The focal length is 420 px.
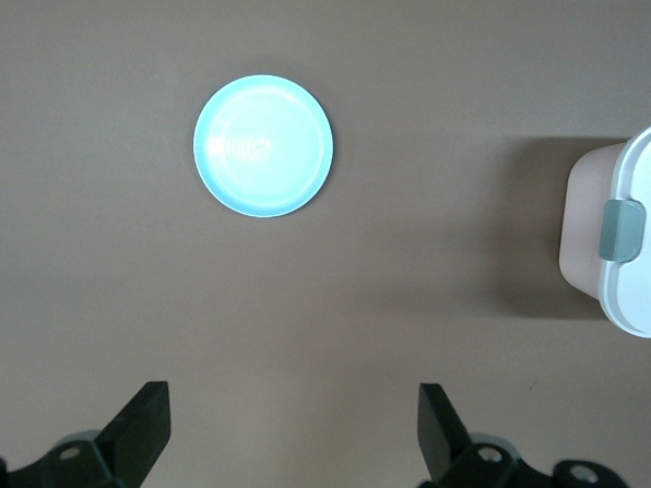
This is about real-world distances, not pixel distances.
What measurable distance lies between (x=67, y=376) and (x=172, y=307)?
19.7 cm

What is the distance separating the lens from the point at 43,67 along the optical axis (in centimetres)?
56.0

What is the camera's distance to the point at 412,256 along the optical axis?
23.83 inches

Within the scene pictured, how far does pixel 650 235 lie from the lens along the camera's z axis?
447 millimetres

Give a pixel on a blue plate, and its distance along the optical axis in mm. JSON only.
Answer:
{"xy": [264, 145], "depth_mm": 574}

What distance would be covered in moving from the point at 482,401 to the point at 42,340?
0.665m

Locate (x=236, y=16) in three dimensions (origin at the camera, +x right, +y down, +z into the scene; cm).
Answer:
(-11.7, -29.9, 55.4)

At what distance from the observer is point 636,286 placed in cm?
45.5

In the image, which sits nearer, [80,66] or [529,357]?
[80,66]

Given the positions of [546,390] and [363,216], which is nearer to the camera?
[363,216]

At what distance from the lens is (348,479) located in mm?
657

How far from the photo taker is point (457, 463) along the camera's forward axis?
0.346ft

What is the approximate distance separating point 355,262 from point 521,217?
0.243 meters

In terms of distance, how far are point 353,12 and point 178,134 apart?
0.932 feet

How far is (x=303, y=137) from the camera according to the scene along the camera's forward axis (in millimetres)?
572

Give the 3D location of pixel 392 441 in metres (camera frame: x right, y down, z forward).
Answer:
(0.103, 0.305, 0.648)

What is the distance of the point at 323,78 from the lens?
1.862 feet

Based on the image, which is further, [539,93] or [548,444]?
[548,444]
